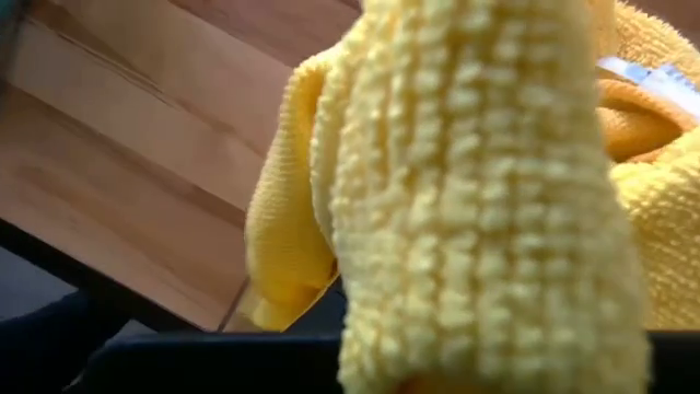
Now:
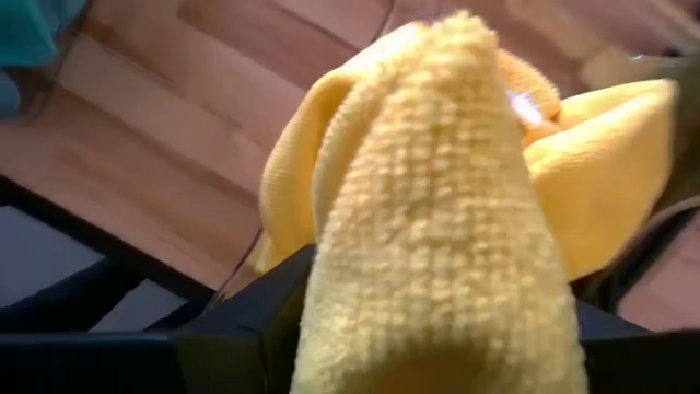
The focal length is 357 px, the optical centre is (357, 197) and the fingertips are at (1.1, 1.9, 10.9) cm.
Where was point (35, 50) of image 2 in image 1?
out of view
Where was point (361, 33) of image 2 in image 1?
out of view
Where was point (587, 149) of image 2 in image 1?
out of view
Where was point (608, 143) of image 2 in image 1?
out of view
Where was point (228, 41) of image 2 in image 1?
[210, 17]
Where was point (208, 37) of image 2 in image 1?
[186, 13]
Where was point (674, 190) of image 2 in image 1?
out of view
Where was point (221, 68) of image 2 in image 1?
[204, 53]
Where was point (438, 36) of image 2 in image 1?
out of view
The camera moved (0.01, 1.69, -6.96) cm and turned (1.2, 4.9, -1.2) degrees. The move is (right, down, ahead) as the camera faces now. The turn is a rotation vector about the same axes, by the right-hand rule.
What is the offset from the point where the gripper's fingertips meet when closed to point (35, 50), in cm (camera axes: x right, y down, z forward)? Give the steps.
Match in image 1: out of view, so can't triangulate
Estimated depth ≈ 19.6 cm
Right of the camera ≈ -17.9 cm
Down from the camera ≈ -8.1 cm
Offset = (right, down, depth) − fingertips = (-17.9, -8.1, 19.6) − (1.1, 1.9, 10.9) = (-19.0, -10.0, 8.7) cm
Between the fingers? no
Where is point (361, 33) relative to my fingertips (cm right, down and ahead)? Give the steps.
Match in image 1: out of view, so can't triangulate
Estimated depth ≈ 24.3 cm
Right of the camera = (x − centre x) × depth / focal length = (361 − 357) × 24.3 / 357 = 0.3 cm
Down from the camera = (y − centre y) × depth / focal length = (33 − 197) × 24.3 / 357 = -11.2 cm
Offset = (right, down, depth) − fingertips = (0.3, -11.2, 24.3) − (1.1, 1.9, 10.9) = (-0.8, -13.1, 13.4) cm
Between the fingers? no
